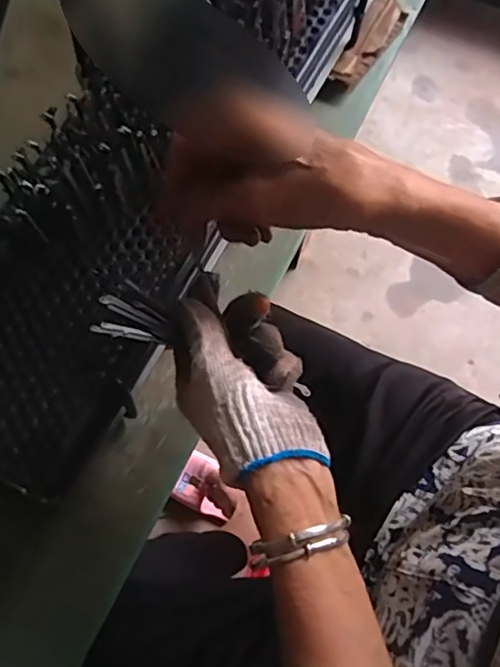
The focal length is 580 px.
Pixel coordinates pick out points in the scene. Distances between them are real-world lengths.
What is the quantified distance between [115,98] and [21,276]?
0.463 feet

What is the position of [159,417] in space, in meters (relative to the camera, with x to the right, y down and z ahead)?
(-0.075, 0.072, 0.473)

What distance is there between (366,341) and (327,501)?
3.050 feet

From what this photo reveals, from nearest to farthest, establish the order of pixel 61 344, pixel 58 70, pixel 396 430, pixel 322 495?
pixel 322 495
pixel 61 344
pixel 396 430
pixel 58 70

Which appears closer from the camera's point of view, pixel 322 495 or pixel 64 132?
pixel 322 495

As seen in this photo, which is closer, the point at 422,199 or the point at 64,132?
the point at 422,199

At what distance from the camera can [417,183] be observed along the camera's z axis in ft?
1.127

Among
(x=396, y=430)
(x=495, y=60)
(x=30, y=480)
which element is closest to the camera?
(x=30, y=480)

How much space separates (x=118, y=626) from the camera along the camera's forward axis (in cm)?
46.4

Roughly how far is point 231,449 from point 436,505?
214 mm

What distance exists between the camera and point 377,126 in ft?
4.518

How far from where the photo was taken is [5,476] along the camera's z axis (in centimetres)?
36.4

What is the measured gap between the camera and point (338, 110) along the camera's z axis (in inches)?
24.04

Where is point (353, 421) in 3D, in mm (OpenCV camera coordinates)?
(98, 87, 547)

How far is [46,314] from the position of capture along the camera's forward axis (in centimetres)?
41.5

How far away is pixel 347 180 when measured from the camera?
1.075 feet

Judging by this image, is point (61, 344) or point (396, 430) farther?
point (396, 430)

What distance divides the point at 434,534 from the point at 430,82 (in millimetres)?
1267

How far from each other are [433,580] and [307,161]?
11.01 inches

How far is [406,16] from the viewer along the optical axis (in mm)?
640

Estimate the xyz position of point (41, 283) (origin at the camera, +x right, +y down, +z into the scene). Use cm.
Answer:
(-15.0, -3.3, 42.2)

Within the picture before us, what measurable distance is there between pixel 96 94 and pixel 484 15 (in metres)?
1.399

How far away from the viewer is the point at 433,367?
3.952 ft
